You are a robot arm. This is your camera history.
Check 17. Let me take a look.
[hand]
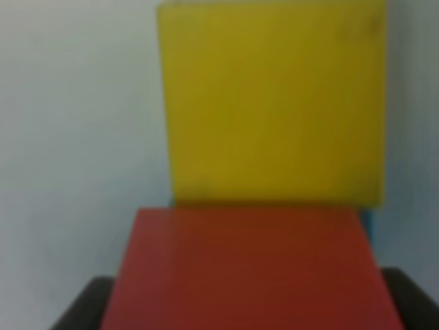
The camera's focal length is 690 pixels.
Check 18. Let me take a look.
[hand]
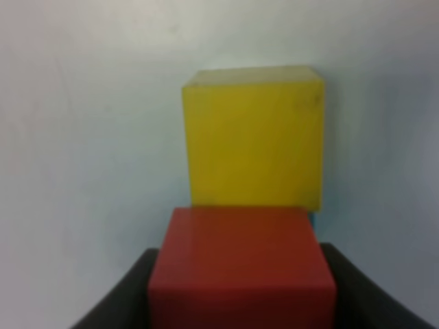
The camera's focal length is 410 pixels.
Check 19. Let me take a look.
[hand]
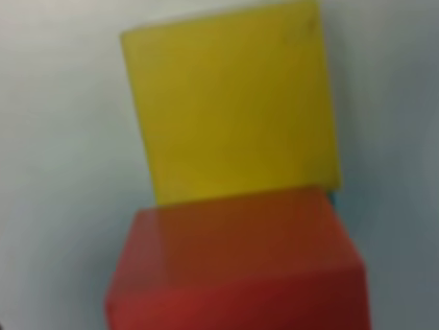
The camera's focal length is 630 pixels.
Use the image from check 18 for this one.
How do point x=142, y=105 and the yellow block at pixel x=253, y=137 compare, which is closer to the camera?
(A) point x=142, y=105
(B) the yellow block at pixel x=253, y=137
B
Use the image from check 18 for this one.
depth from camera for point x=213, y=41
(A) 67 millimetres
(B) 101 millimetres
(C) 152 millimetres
C
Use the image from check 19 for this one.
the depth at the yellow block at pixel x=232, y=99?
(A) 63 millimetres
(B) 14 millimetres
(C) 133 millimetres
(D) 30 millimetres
C
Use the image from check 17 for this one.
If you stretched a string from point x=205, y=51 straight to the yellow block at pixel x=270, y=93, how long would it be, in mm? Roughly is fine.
15 millimetres
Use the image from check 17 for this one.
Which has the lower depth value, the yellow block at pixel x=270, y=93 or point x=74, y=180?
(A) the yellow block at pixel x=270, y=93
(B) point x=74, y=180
A
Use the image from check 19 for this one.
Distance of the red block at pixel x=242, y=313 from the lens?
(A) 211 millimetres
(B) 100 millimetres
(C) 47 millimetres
B
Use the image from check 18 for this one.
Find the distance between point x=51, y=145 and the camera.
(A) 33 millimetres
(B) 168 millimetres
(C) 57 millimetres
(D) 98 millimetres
B
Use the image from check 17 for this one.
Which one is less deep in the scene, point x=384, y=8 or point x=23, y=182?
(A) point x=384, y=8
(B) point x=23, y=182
A
